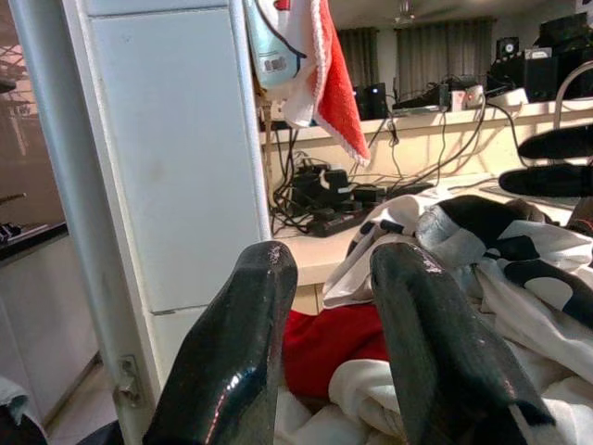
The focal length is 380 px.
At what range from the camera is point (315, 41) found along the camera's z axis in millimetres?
409

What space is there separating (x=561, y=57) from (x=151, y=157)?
1.178 meters

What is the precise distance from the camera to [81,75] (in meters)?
0.318

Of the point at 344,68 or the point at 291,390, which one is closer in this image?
the point at 291,390

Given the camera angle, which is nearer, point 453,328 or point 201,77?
point 453,328

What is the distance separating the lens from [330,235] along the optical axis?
77.8 centimetres

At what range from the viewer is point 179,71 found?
336 millimetres

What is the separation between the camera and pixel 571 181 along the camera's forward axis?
269mm

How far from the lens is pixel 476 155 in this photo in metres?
1.097

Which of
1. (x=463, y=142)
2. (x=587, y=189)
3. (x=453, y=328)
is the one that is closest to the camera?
(x=453, y=328)

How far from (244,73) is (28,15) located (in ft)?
0.583

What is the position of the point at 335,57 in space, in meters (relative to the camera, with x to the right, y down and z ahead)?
(0.049, -0.209, 0.465)

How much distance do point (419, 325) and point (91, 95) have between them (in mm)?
351

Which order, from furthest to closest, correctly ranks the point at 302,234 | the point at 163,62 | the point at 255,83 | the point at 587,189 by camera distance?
the point at 302,234 > the point at 255,83 > the point at 163,62 > the point at 587,189

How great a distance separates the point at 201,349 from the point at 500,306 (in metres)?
0.283

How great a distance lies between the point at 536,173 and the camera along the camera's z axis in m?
0.277

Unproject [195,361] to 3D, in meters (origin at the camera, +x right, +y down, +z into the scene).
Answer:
(-0.016, 0.022, 0.061)

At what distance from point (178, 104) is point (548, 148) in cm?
32.2

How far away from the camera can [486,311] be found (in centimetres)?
29.4

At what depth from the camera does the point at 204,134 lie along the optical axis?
0.346m

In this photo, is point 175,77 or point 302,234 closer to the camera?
point 175,77

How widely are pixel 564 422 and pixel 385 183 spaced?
896 mm

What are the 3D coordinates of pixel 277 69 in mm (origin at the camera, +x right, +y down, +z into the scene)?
(-21, -172, 414)
